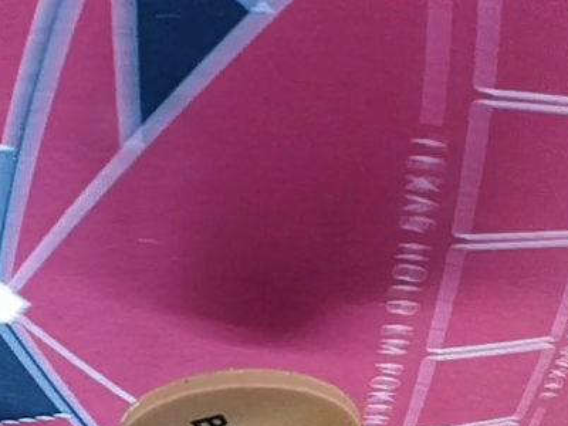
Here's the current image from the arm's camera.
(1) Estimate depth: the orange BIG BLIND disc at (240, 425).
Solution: About 3.2 inches.
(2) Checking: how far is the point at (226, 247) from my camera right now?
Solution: About 4.5 inches.
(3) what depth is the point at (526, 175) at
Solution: About 4.5 inches.
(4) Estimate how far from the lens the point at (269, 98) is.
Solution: About 4.0 inches.
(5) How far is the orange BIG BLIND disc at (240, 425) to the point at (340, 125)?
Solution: About 2.6 inches.
